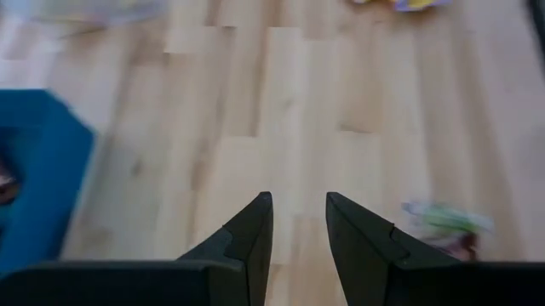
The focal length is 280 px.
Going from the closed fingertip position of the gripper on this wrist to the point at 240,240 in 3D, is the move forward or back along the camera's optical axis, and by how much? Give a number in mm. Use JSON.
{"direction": "back", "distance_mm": 42}

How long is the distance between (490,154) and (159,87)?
37.2 cm

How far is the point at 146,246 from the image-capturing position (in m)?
0.270

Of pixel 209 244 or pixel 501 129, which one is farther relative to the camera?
pixel 501 129

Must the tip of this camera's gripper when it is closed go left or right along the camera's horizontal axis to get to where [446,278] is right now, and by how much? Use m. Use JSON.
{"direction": "right", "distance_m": 0.016}

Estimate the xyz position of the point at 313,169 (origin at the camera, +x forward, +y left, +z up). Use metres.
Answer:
(0.286, -0.040, -0.014)

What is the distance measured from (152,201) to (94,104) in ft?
0.482

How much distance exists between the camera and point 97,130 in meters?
0.317

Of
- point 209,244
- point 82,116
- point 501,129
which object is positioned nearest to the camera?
point 209,244

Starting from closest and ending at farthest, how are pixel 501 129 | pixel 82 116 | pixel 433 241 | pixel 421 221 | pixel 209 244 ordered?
1. pixel 209 244
2. pixel 433 241
3. pixel 421 221
4. pixel 501 129
5. pixel 82 116

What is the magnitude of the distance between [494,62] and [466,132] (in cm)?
10.0

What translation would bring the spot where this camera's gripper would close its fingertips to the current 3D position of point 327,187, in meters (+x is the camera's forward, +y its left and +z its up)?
(0.169, -0.043, -0.013)

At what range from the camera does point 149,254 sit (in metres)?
0.268

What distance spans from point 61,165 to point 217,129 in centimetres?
15.4

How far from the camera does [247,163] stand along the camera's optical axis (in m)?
0.292

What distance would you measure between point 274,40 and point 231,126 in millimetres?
127

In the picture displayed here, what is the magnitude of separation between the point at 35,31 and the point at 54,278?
1.601ft

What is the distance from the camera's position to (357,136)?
29.5cm

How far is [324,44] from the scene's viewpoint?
1.108 ft

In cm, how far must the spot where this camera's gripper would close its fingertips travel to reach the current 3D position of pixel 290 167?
17.9

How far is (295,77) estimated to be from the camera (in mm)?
324

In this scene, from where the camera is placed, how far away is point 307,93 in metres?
0.317

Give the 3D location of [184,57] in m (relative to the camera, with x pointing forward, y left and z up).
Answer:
(0.344, 0.113, 0.123)

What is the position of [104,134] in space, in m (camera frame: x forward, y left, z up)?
(0.315, 0.196, 0.024)

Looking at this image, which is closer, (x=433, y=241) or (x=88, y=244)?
(x=433, y=241)

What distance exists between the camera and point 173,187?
0.289 meters
